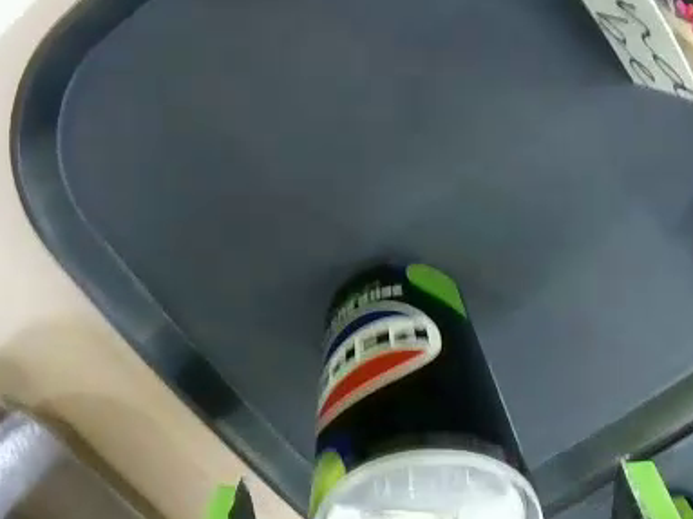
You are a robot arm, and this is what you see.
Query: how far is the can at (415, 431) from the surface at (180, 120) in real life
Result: The distance is about 13.7 cm.
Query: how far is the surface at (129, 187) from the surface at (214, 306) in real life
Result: The distance is about 5.4 cm.
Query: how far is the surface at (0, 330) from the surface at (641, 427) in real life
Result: The distance is about 27.7 cm.
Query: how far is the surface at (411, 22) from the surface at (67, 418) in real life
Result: The distance is about 21.0 cm.
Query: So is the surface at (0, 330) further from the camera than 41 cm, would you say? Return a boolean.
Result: False
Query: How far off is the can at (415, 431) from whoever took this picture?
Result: Around 13.0 cm.
